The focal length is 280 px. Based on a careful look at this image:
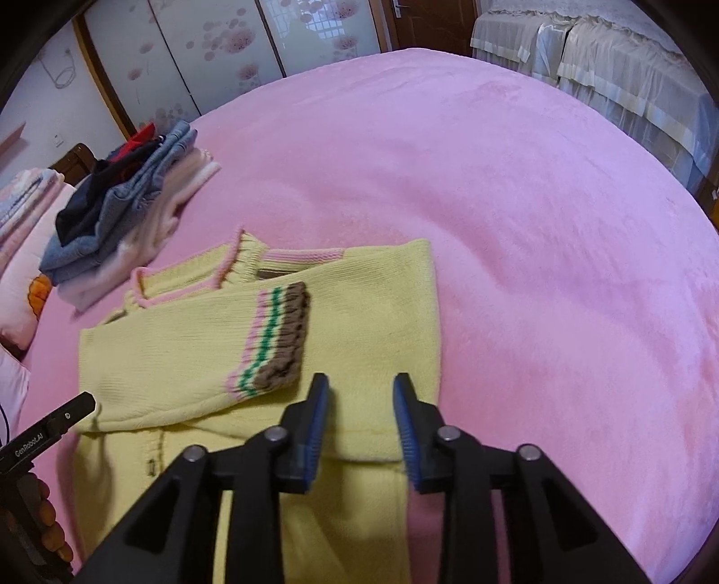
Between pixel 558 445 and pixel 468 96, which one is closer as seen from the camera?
pixel 558 445

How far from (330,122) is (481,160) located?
9.81 inches

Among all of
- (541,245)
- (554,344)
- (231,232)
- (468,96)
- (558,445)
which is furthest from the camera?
(468,96)

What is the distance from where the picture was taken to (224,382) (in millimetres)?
133

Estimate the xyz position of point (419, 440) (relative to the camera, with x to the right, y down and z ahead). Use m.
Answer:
(0.018, 0.041, 0.078)

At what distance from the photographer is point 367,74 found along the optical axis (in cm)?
55.6

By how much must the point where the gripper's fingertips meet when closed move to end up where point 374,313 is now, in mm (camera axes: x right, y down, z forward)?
(6, -34, 14)

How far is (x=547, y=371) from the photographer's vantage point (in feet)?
0.38

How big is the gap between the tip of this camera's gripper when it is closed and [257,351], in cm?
6.1

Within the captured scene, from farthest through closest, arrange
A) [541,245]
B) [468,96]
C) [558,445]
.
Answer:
[468,96] > [541,245] > [558,445]

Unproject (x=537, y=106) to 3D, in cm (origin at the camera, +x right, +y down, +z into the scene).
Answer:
(27.8, -31.7, 27.4)

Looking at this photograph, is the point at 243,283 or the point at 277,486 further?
the point at 243,283

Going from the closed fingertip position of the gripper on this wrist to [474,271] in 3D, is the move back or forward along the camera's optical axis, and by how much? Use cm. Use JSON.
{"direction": "forward", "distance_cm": 2.9}

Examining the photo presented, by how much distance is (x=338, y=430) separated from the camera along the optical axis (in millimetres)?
116

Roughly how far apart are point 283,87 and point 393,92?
0.62 metres

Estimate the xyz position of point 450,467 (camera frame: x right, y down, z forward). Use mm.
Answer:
(26, 46, 67)

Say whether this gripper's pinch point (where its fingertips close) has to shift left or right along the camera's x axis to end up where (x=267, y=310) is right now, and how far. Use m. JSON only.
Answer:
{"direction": "left", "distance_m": 0.058}

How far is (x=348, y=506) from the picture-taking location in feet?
0.33

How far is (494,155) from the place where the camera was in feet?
0.71

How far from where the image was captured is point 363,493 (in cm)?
10.3

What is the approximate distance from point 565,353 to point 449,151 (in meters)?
0.22

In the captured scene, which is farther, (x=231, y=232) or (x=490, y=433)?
(x=231, y=232)

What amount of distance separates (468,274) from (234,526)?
0.16 m

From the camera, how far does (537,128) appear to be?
235mm

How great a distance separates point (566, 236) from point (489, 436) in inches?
5.86

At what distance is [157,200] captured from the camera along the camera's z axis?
0.878 feet

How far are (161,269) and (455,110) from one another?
0.41m
